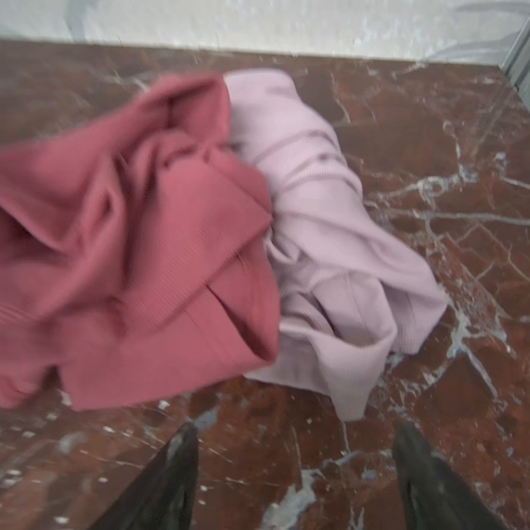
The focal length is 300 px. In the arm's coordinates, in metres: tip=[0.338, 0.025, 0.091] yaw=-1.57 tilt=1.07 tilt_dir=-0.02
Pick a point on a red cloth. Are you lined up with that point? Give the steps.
Red cloth: pixel (92, 236)
Spot straight below the gripper: (283, 457)
Gap right in the picture ≈ -0.086 m
Gap up in the picture ≈ 0.075 m
Picture right, in the arm's axes = (cos(yaw), sin(yaw)) = (cos(-1.57), sin(-1.57)) = (0.001, -1.000)
Picture up, in the arm's axes = (-sin(yaw), cos(yaw)) = (1.000, 0.001)
Move = gap right × picture right + gap up × picture up = -0.086 × (0.001, -1.000) + 0.075 × (1.000, 0.001) = (0.075, 0.086) m
Goal = tip + move = (0.338, 0.025) + (0.075, 0.086) = (0.413, 0.111) m
Distance to move = √(0.075² + 0.086²) = 0.114 m
Lined up (within 0.02 m)? 0.114 ≥ 0.02, so no
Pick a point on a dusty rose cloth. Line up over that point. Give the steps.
Dusty rose cloth: pixel (363, 302)
Spot straight below the gripper: (283, 457)
Gap right in the picture ≈ 0.045 m
Gap up in the picture ≈ 0.070 m
Picture right, in the arm's axes = (cos(yaw), sin(yaw)) = (cos(-1.57), sin(-1.57)) = (0.001, -1.000)
Picture up, in the arm's axes = (-sin(yaw), cos(yaw)) = (1.000, 0.001)
Move = gap right × picture right + gap up × picture up = 0.045 × (0.001, -1.000) + 0.070 × (1.000, 0.001) = (0.070, -0.045) m
Goal = tip + move = (0.338, 0.025) + (0.070, -0.045) = (0.408, -0.020) m
Distance to move = √(0.070² + (-0.045)²) = 0.083 m
Lined up before the move (within 0.02 m)? 0.083 ≥ 0.02, so no
